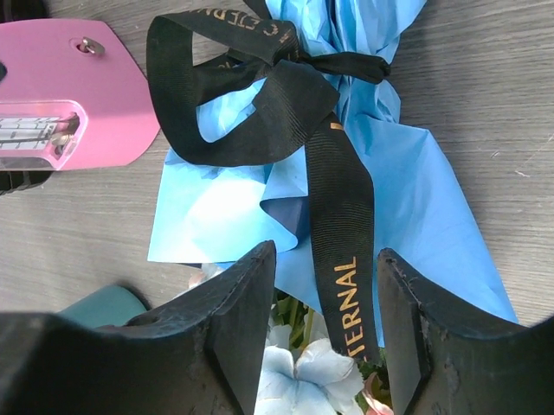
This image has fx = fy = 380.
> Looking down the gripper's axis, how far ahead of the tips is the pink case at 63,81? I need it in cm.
Approx. 16.2 centimetres.
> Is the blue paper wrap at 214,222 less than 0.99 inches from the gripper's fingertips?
No.
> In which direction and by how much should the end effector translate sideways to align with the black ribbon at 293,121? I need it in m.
Left: 0.011 metres.
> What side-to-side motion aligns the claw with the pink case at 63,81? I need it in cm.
Left: 19.5 centimetres.
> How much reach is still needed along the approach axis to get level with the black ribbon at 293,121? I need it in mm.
Approx. 27 millimetres.
